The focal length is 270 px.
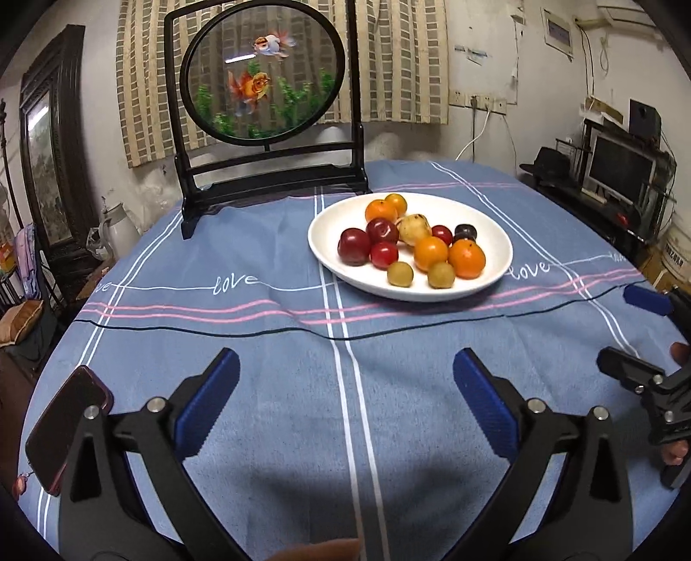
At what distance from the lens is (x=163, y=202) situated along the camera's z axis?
3.481 feet

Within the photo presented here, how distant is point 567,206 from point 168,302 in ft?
4.573

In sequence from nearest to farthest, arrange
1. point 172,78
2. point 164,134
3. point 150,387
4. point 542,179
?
1. point 150,387
2. point 172,78
3. point 164,134
4. point 542,179

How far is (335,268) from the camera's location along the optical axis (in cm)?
25.3

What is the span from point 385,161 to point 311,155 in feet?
1.729

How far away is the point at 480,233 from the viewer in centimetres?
33.8

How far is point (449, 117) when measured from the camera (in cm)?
100.1

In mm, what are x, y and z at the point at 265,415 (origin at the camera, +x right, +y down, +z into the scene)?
(-59, 104, 168)

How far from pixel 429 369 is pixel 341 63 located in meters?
0.488

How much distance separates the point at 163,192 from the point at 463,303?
1.353 meters

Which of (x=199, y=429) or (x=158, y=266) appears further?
(x=158, y=266)

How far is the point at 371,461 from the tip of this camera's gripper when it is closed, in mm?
87

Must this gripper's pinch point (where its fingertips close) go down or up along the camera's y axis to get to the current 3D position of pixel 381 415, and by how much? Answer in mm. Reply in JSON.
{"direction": "down", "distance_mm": 66}

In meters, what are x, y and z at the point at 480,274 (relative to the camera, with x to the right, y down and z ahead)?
(0.152, 0.000, 0.274)

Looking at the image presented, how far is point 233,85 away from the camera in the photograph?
0.352 metres

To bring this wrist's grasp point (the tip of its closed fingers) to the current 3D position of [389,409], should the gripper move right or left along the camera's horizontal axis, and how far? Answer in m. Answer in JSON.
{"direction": "right", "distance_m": 0.032}

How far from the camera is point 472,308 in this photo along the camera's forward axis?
24.6 centimetres

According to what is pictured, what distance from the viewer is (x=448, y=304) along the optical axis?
0.253m

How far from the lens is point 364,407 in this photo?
175 millimetres

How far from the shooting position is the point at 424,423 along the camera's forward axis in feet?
0.528

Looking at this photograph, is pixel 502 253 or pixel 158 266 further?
pixel 158 266

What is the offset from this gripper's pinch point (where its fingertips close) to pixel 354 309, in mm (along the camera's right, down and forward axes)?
(9, -1, 125)

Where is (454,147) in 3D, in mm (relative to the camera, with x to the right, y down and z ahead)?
(518, -599, 1080)

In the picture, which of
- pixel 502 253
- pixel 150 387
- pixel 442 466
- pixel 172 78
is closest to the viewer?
pixel 442 466

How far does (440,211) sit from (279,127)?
0.318m

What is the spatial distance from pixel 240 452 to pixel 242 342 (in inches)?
4.16
